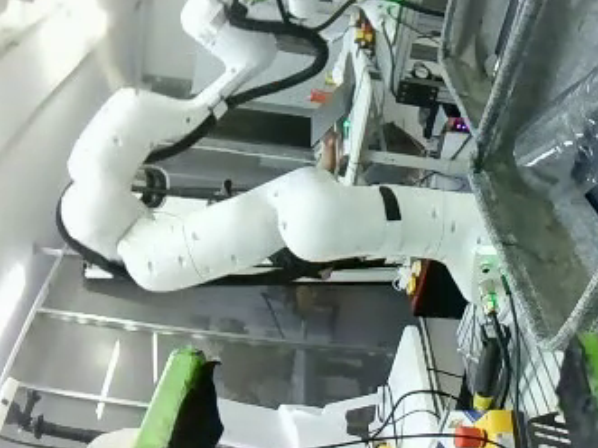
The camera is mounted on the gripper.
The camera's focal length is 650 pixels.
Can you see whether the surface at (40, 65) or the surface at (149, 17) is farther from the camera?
The surface at (149, 17).

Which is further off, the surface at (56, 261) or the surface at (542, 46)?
The surface at (56, 261).

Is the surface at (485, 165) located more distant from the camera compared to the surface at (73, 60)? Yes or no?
No.

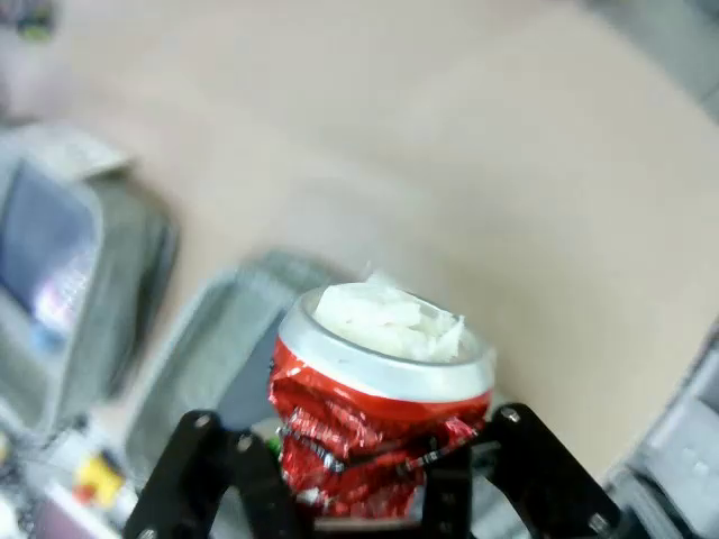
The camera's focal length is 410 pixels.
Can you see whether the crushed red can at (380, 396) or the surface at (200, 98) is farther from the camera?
The surface at (200, 98).

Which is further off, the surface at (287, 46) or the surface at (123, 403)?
The surface at (123, 403).

